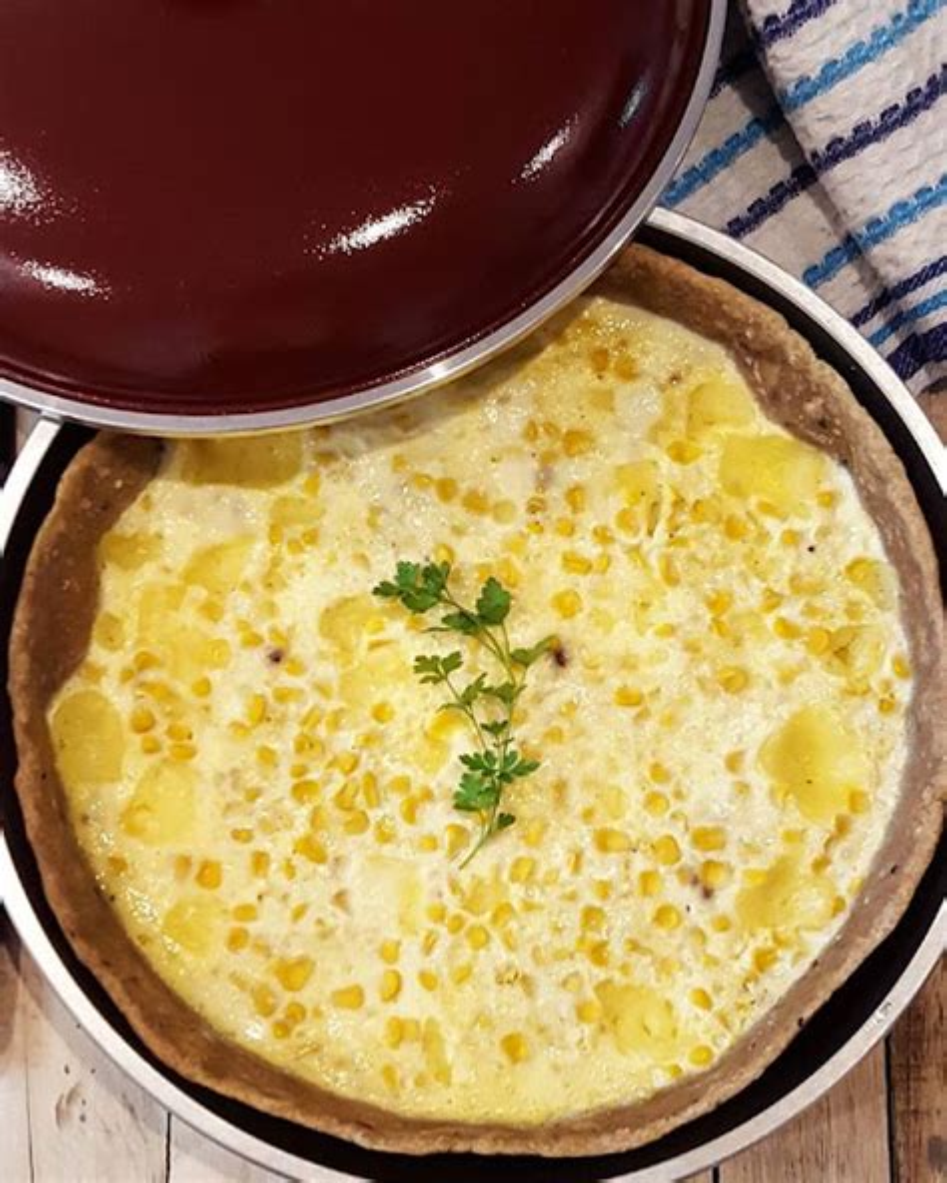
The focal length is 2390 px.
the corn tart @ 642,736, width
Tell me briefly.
About 25.6 centimeters.
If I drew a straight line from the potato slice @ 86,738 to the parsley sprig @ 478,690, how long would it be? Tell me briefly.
Somewhere around 10.8 centimeters.
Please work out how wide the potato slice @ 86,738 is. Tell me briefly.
Somewhere near 1.9 centimeters.
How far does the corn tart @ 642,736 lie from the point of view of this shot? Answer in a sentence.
Its depth is about 64.9 centimeters.
